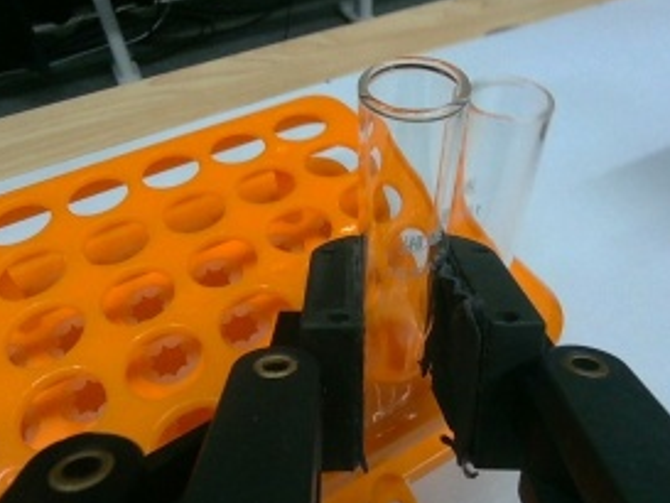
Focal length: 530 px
Please estimate how far pixel <254, 92> lies from the orange plastic tube rack @ <74, 337>. I need it in cm.
I'd say 23 cm.
Distance from pixel <587, 182> to pixel <406, 374> (cm)?
I'd say 17 cm.
So how far away from us is the orange plastic tube rack @ <74, 337> in this picture (cm)?
It's roughly 13 cm from the lens.
In this picture, how far from the camera is pixel <504, 278> (cm)?
Roughly 8 cm.
How far into the scene is pixel <406, 374>, counting from the camera (cm)?
It's about 9 cm away.
